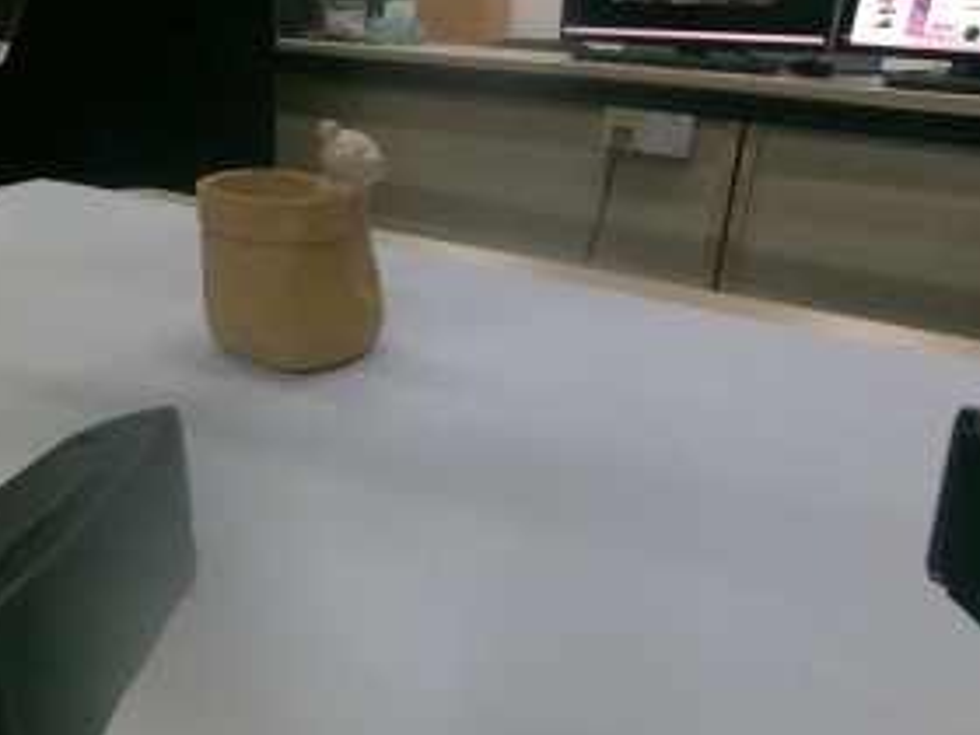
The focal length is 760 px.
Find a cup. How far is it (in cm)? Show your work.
Position in the image: (292, 285)
Edges: (206, 274), (377, 263)
Span in pixels = √((377 − 206)² + (274 − 263)²) = 171 px
True span ≈ 7.6 cm
Distance from the camera = focal length × true span / span in pixels = 760 × 7.6 / 171 = 33.8 cm
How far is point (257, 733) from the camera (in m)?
0.175
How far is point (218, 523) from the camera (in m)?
0.245
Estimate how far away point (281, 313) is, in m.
0.330
